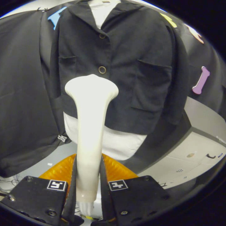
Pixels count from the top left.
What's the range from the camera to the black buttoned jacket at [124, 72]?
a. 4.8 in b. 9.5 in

b.

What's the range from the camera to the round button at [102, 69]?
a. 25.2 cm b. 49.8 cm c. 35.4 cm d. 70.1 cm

a.

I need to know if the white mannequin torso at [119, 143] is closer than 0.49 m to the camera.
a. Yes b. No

a.

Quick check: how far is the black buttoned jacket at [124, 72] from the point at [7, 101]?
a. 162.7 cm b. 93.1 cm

b.

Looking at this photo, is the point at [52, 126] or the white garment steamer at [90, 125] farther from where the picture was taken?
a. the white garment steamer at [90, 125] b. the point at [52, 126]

b.

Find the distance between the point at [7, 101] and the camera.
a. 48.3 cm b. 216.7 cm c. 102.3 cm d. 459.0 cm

a.

